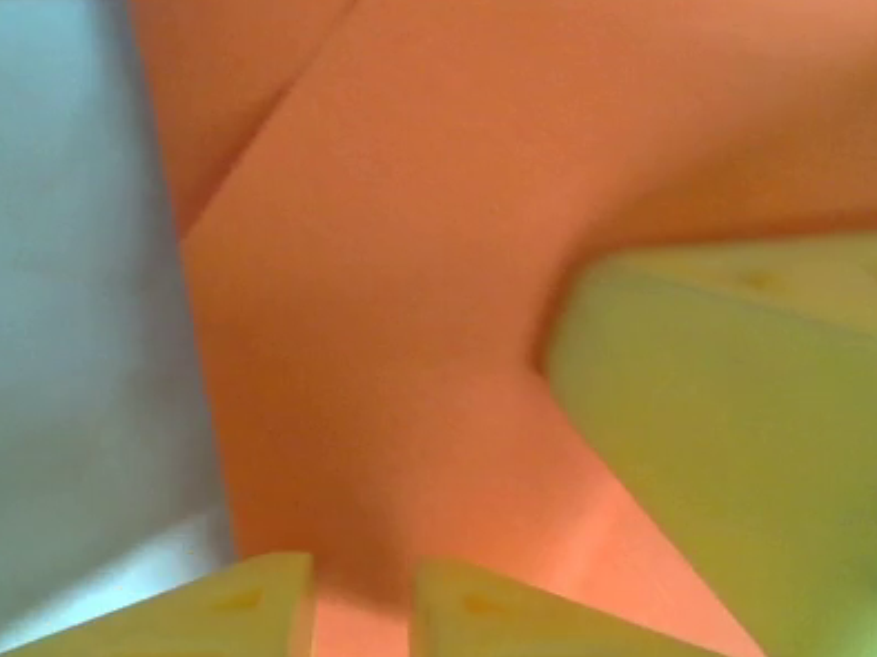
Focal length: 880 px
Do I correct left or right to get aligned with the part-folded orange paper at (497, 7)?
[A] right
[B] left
[A] right

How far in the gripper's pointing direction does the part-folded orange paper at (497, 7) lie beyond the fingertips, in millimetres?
11 mm.

